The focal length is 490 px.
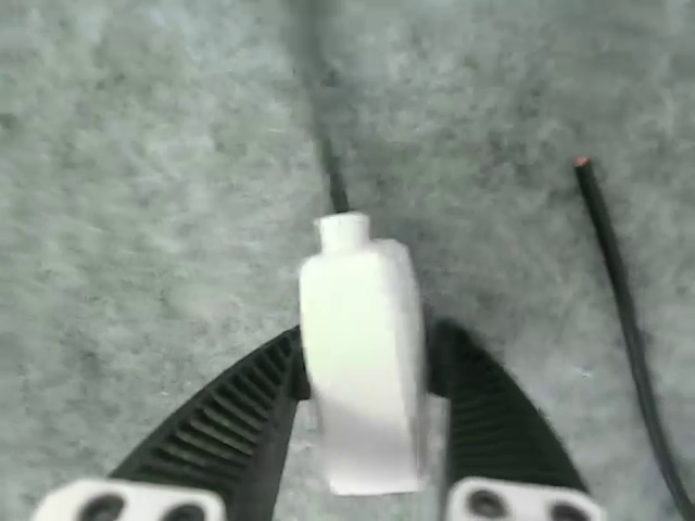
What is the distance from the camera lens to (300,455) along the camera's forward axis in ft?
0.505

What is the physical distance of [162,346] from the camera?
0.512 feet

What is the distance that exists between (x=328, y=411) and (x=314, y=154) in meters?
0.067

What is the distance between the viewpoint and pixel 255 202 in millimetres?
140

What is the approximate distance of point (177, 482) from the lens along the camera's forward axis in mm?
78

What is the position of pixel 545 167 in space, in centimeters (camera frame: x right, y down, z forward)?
(5.0, -2.2, 12.3)

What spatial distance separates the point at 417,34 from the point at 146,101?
0.078 m

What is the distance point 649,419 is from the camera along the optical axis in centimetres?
12.7

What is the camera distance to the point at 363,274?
111mm

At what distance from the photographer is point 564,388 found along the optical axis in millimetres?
131

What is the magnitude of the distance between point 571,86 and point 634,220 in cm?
3.6

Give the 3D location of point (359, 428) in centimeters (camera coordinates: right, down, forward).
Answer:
(0.4, 3.9, 11.2)

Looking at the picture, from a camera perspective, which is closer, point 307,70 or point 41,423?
point 307,70

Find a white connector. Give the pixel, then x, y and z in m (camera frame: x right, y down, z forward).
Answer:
[364, 294], at (0.005, 0.009, 0.111)

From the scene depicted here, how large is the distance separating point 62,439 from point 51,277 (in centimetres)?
5.8

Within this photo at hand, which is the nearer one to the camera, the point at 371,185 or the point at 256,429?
the point at 256,429

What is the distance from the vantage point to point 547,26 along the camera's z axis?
4.54 inches
